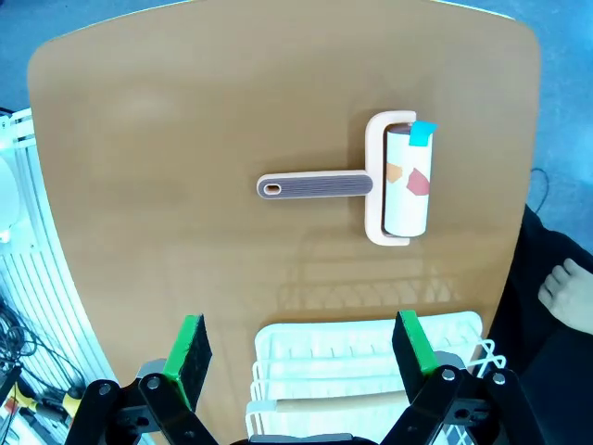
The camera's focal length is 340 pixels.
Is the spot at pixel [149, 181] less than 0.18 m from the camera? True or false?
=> False.
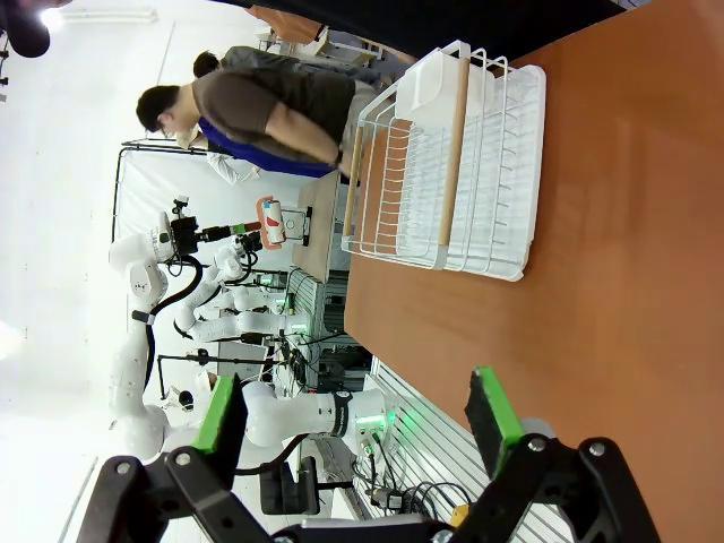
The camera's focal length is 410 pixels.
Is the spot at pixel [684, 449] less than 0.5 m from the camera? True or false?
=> True.
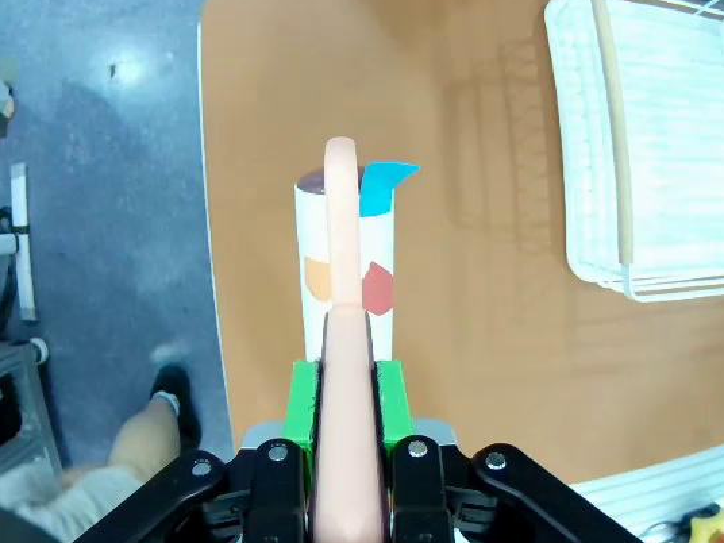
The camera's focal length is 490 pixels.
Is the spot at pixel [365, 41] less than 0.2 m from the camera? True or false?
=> False.
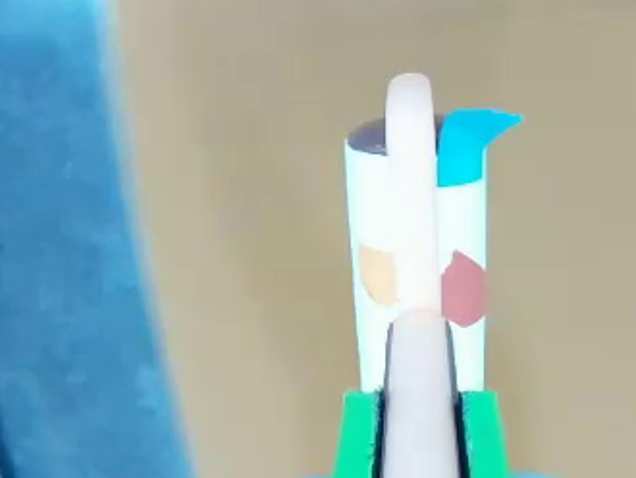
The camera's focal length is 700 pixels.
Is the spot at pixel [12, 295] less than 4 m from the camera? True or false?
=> True.
